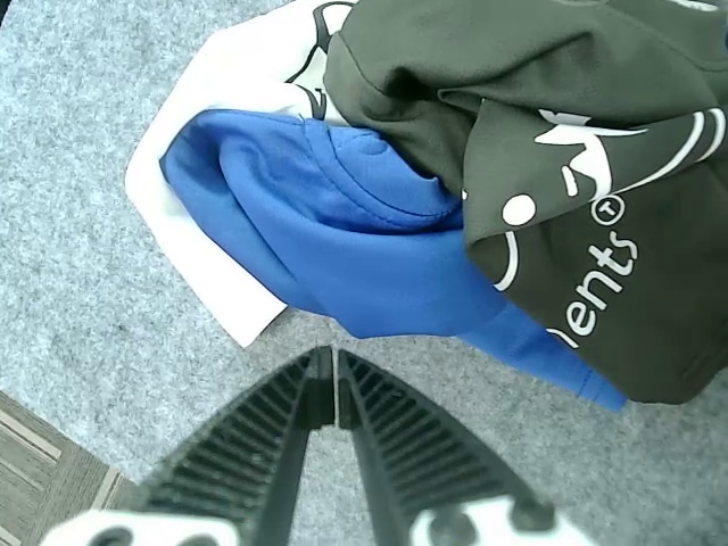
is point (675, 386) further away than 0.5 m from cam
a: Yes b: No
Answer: b
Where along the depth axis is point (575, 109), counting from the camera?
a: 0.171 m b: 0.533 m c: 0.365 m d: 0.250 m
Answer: a
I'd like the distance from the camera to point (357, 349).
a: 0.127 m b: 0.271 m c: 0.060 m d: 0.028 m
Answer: b
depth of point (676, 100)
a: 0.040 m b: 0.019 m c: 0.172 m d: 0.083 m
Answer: c
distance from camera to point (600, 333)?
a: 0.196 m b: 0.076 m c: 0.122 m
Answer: a
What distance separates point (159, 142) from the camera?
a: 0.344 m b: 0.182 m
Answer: b
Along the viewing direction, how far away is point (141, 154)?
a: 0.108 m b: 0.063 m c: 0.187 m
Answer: c
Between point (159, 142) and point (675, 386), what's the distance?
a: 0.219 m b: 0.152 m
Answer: a
